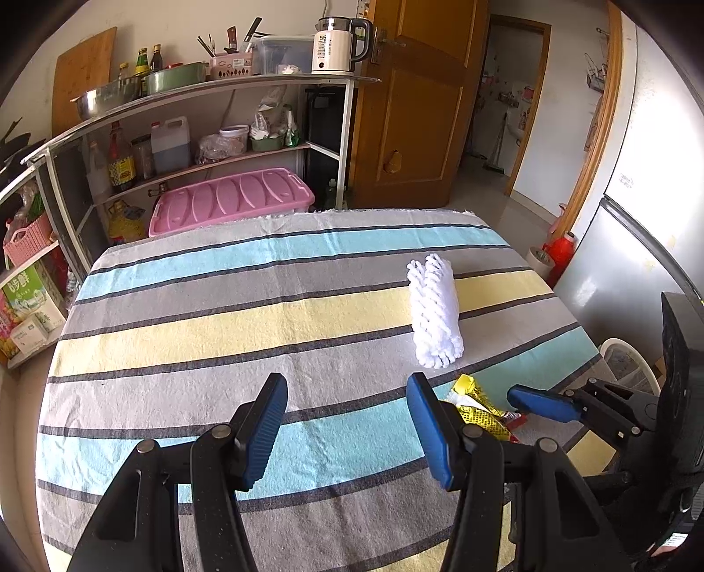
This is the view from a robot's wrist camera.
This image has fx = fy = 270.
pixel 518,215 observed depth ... 71.2 in.
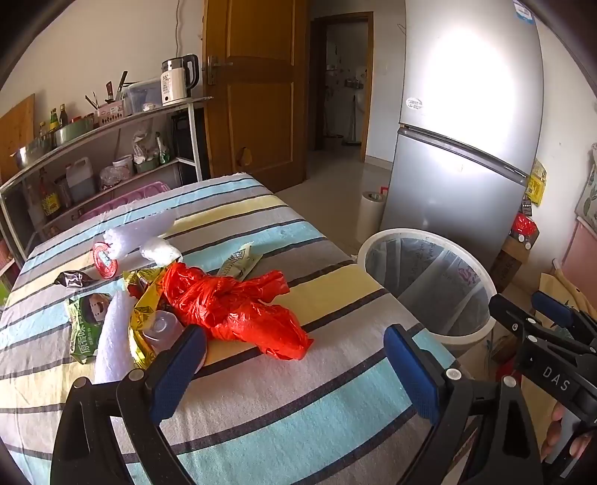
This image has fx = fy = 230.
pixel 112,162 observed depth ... 35.9 in.
